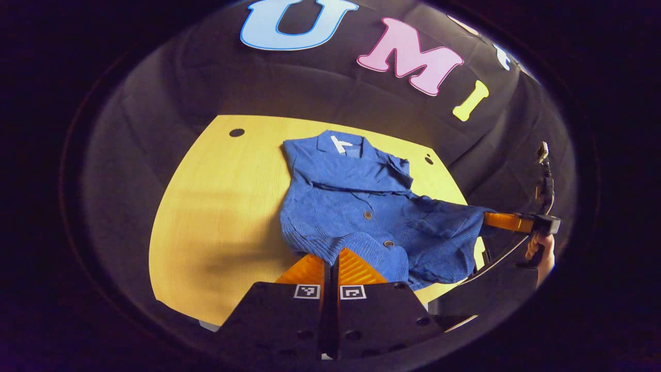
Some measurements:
(1) So which is further, the blue ribbed button-up garment at (361, 206) or pixel (435, 107)?
Solution: pixel (435, 107)
(2) Quick one: the yellow wooden table at (206, 206) or pixel (335, 79), which is farther out from the camera?
Solution: pixel (335, 79)
(3) Looking at this photo, is pixel (275, 293) or pixel (295, 77) farther from where the picture was taken?
Solution: pixel (295, 77)
